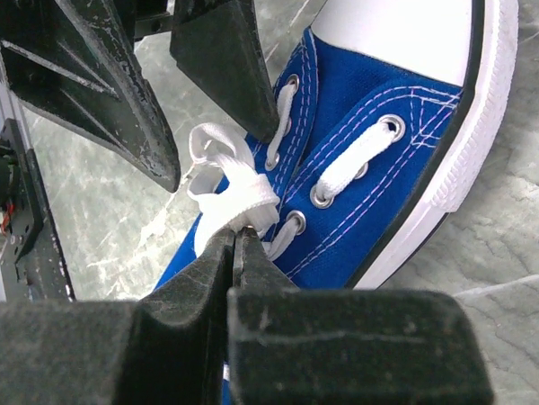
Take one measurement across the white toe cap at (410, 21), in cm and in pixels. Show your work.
True size: about 5.6 cm
Endpoints: (322, 10), (470, 30)
Size in pixels = sqrt((470 - 322)^2 + (30 - 10)^2) = 149 px
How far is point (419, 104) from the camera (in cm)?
12.9
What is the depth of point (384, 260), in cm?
14.6
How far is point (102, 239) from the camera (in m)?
0.33
